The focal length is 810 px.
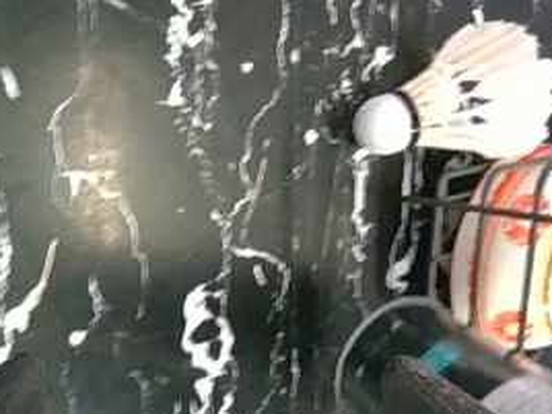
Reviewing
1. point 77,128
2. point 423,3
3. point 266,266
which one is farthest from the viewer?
point 423,3

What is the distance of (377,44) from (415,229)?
10.1cm

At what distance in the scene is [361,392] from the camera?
0.378 meters

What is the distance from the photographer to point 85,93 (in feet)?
0.914

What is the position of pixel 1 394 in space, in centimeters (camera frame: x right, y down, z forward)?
(-4.1, 2.8, 11.5)

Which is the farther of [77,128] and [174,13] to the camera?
[174,13]

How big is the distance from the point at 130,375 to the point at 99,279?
0.146 feet

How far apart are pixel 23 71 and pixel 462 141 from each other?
0.200 meters

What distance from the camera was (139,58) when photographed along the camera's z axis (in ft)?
0.955

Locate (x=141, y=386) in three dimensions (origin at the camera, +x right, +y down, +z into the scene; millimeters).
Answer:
(-54, 72, 316)

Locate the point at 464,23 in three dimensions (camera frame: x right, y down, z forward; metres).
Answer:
(0.095, -0.092, 0.422)

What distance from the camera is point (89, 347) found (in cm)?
29.6

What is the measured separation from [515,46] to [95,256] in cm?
21.0

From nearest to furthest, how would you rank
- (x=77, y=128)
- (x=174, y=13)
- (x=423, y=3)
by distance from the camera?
(x=77, y=128) → (x=174, y=13) → (x=423, y=3)

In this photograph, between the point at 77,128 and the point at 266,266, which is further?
the point at 266,266

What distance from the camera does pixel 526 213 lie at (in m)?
0.369

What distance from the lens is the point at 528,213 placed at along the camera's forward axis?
370 mm

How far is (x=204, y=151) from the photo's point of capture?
0.319 meters

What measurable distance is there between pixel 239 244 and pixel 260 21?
0.091m

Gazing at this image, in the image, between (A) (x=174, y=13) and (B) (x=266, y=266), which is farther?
(B) (x=266, y=266)

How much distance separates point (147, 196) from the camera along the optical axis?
0.996 ft

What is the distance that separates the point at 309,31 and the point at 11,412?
0.257 metres

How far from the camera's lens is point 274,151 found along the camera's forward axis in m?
0.345
